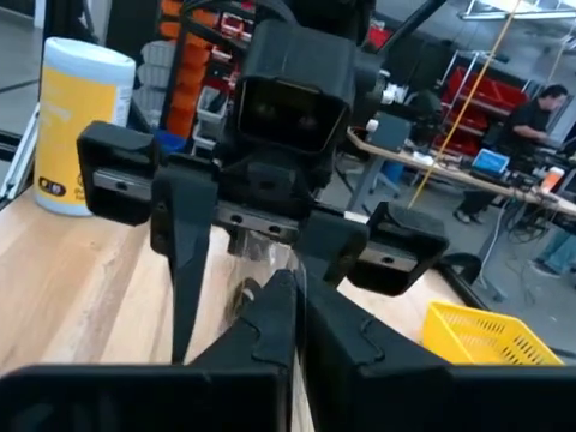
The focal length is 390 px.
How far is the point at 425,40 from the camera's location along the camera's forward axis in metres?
4.898

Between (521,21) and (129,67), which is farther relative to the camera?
(521,21)

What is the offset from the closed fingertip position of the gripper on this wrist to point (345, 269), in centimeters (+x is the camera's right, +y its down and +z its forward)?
(2.6, 0.6, 7.6)

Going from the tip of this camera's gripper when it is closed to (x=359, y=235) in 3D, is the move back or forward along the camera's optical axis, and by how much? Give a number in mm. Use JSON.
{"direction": "forward", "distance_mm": 68}

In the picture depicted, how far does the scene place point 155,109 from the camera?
2566 millimetres

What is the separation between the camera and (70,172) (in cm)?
47.4

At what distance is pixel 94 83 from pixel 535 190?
9.809 ft

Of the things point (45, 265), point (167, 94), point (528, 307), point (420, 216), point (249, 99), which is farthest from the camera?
point (528, 307)

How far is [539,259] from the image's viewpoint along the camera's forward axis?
3.756 m

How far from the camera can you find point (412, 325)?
0.565 m

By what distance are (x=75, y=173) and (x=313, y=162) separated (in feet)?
1.326

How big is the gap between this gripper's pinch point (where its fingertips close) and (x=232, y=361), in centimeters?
5.3

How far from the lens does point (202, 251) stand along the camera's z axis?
0.161 meters

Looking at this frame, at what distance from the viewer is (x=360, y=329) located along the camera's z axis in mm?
70

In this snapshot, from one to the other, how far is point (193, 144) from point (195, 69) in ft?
1.738

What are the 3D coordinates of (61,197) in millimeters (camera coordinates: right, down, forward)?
(-299, -24, 484)

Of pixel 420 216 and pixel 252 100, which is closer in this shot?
pixel 252 100

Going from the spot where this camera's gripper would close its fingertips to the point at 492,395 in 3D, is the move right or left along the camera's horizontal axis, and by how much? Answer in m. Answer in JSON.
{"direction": "right", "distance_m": 0.018}

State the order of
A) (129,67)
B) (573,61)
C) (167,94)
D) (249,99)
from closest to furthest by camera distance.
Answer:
(249,99) → (129,67) → (167,94) → (573,61)

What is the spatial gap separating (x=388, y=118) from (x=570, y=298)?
8.167 ft

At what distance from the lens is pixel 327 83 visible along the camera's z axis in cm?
15.8

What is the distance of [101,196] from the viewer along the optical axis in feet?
0.666

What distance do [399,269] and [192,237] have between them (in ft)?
0.379

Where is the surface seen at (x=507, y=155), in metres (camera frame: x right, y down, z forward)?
(1.505, -0.419, 2.819)

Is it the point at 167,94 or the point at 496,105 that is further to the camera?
the point at 496,105

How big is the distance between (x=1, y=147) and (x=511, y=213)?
3.072m

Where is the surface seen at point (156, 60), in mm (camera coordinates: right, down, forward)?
(-856, -1010, 2448)
